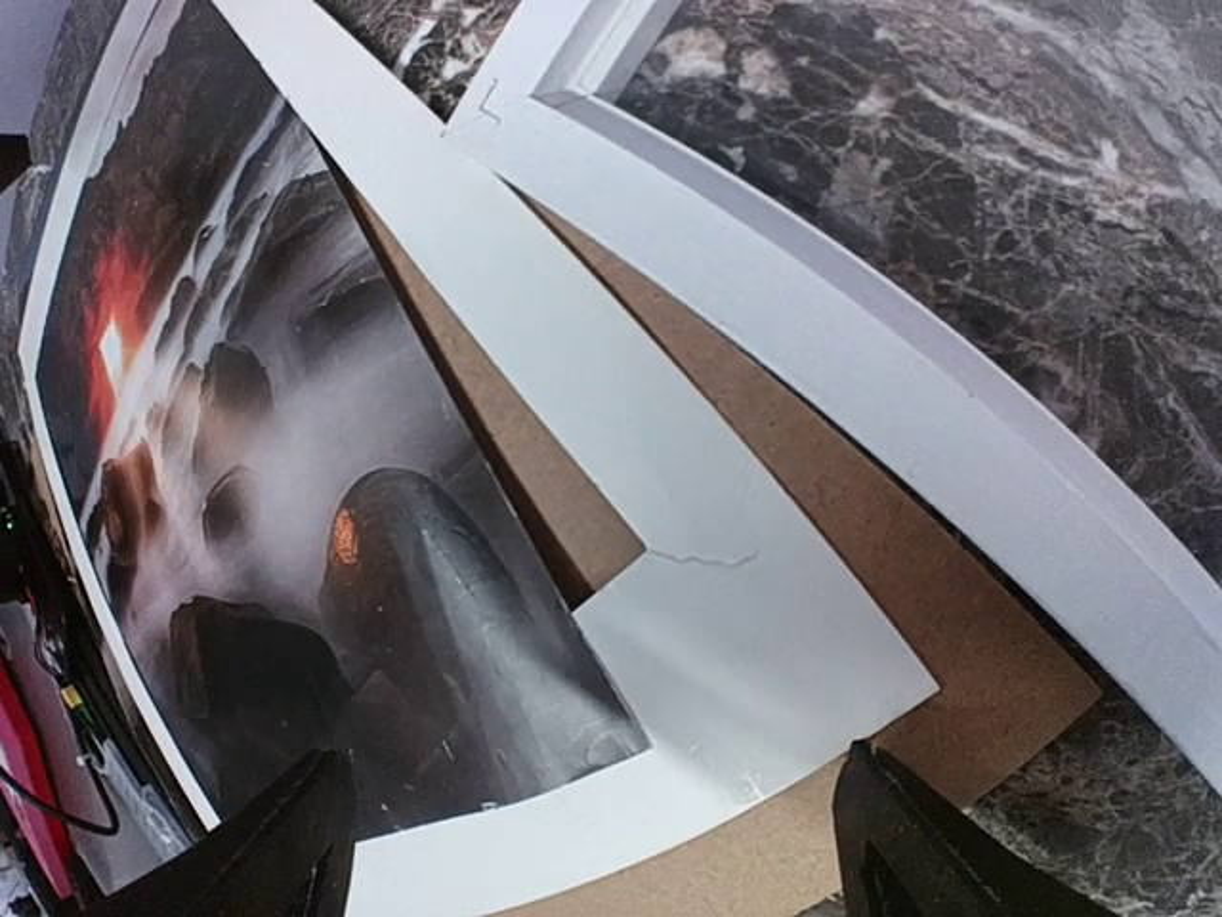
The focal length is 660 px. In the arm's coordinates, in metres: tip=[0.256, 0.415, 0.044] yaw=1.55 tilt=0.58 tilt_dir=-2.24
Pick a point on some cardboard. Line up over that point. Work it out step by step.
Cardboard: at (1016, 688)
Where the gripper would land: (662, 720)
Gap right in the image ≈ 0.064 m
Gap up in the image ≈ 0.014 m
Image right, in the arm's axes = (cos(yaw), sin(yaw)) = (cos(1.55), sin(1.55)) = (0.021, 1.000)
Image up, in the arm's axes = (-sin(yaw), cos(yaw)) = (-1.000, 0.021)
Move = gap right * image right + gap up * image up = 0.064 * (0.021, 1.000) + 0.014 * (-1.000, 0.021) = (-0.013, 0.064) m
Goal = tip + move = (0.256, 0.415) + (-0.013, 0.064) = (0.243, 0.479) m
Distance to move = sqrt((-0.013)^2 + 0.064^2) = 0.065 m
Lined up before the move (within 0.02 m)? 0.065 >= 0.02, so no
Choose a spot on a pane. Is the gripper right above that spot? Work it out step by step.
Pane: at (1016, 157)
Where the gripper would land: (662, 720)
Gap right in the image ≈ 0.060 m
Gap up in the image ≈ 0.099 m
Image right, in the arm's axes = (cos(yaw), sin(yaw)) = (cos(1.55), sin(1.55)) = (0.021, 1.000)
Image up, in the arm's axes = (-sin(yaw), cos(yaw)) = (-1.000, 0.021)
Move = gap right * image right + gap up * image up = 0.060 * (0.021, 1.000) + 0.099 * (-1.000, 0.021) = (-0.098, 0.062) m
Goal = tip + move = (0.256, 0.415) + (-0.098, 0.062) = (0.158, 0.477) m
Distance to move = sqrt((-0.098)^2 + 0.062^2) = 0.116 m
Lined up (within 0.02 m)? 0.116 >= 0.02, so no
